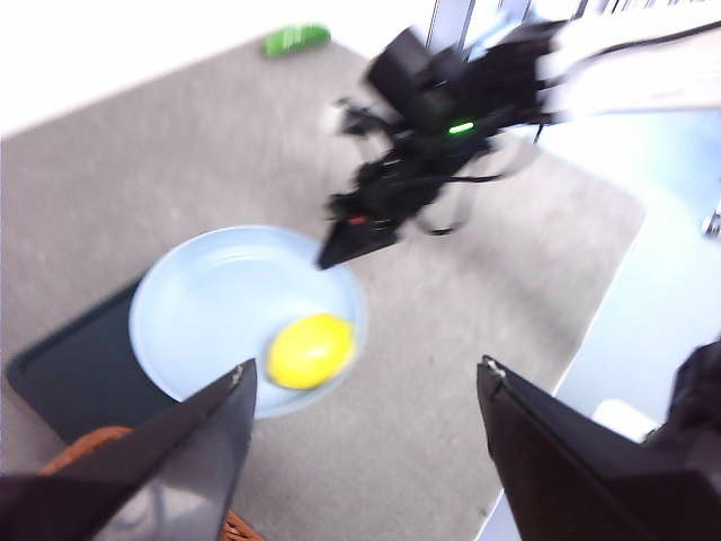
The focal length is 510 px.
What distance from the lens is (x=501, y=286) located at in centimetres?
69.2

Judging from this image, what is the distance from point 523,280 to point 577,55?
0.379 metres

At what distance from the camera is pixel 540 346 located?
0.633 m

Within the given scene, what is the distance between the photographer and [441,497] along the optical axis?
49.2cm

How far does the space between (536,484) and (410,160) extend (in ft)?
1.257

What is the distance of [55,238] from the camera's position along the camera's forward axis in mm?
625

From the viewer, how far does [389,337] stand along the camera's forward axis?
60.5 cm

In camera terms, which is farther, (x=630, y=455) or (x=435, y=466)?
(x=435, y=466)

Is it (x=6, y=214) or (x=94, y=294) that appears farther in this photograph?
(x=6, y=214)

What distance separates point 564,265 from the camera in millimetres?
739

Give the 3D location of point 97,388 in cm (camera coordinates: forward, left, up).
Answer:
(50.3, 26.6, -11.4)

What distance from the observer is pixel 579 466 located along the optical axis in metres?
0.082

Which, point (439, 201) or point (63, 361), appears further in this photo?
point (439, 201)

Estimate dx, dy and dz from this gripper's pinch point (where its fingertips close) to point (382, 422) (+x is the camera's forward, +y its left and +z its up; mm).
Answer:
(400, -14, -130)

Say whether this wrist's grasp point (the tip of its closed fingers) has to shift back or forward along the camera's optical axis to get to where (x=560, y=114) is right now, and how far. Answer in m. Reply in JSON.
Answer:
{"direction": "forward", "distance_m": 0.270}

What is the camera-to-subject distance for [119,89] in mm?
846

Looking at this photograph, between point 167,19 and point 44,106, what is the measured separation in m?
0.245

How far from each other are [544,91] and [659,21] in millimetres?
85

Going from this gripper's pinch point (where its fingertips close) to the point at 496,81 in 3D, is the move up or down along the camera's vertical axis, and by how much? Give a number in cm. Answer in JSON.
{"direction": "up", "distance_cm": 17.6}

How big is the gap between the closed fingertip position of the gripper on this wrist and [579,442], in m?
0.058

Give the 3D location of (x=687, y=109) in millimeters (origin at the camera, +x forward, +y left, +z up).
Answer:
(374, -232, 118)

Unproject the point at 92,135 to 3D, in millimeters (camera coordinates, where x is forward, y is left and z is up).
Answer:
(760, 408, 200)

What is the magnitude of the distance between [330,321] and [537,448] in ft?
1.462

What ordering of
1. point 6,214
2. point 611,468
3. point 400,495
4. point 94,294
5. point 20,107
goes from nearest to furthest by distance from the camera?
point 611,468 < point 400,495 < point 94,294 < point 6,214 < point 20,107

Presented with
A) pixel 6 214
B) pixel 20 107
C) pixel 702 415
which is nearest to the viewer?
pixel 702 415

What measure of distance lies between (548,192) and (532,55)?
1.652 ft

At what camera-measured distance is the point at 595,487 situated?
7.8 cm
